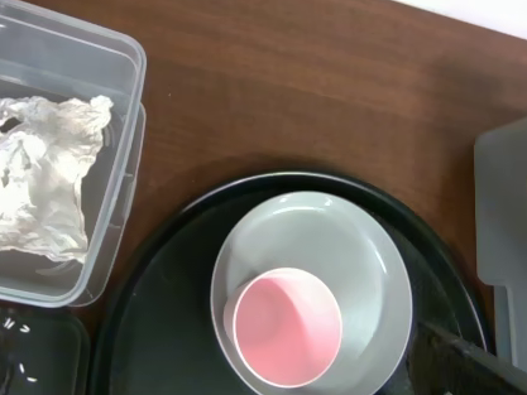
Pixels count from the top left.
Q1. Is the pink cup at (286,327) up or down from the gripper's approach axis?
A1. Down

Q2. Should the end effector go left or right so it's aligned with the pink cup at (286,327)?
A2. Right

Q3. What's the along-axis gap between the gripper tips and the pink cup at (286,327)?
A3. 19.9 centimeters

